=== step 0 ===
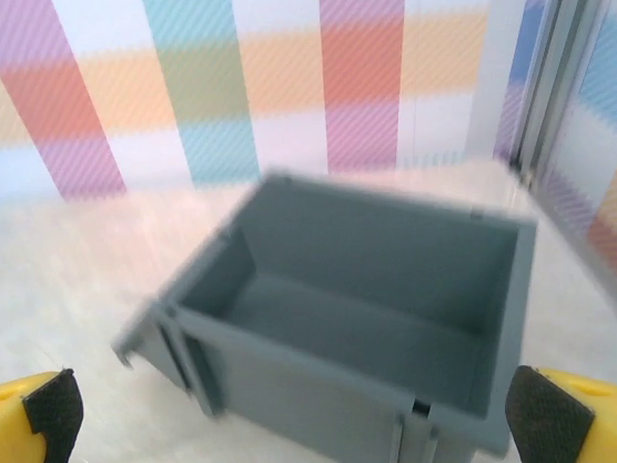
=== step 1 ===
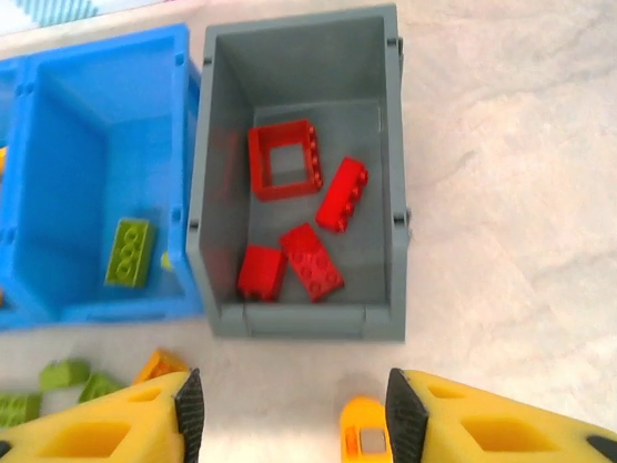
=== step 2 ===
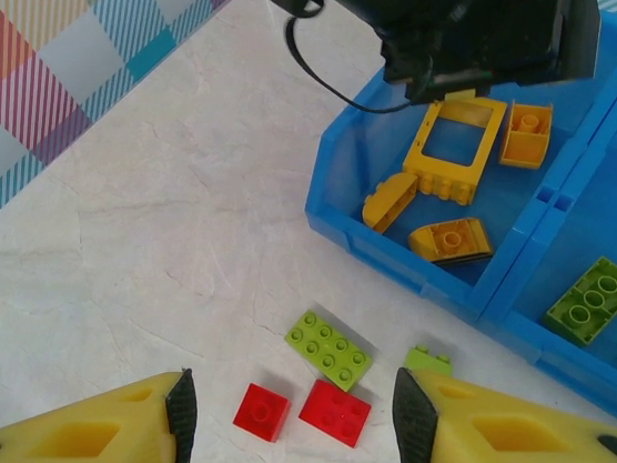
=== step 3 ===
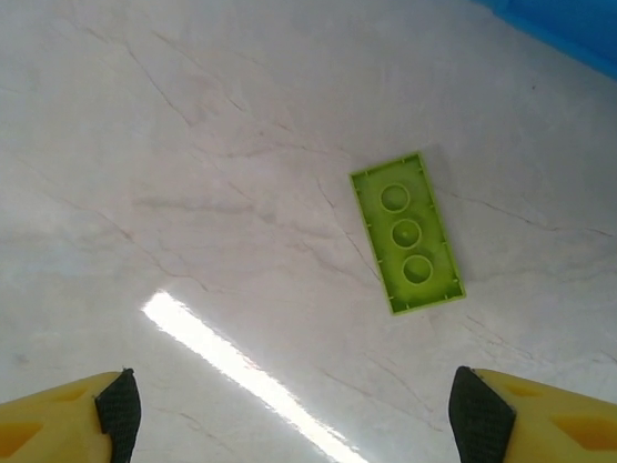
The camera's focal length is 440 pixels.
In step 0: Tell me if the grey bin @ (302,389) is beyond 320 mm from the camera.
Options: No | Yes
No
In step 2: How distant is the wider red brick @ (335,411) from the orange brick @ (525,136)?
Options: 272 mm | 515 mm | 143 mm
272 mm
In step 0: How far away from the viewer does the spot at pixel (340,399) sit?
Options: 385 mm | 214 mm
214 mm
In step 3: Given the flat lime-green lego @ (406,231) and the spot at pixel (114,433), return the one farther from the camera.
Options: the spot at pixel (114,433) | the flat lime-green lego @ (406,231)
the flat lime-green lego @ (406,231)
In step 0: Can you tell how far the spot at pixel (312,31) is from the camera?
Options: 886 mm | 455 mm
455 mm
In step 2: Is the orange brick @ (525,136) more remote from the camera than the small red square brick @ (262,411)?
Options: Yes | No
Yes
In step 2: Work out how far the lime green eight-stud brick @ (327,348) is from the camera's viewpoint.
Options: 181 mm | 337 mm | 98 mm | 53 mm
337 mm
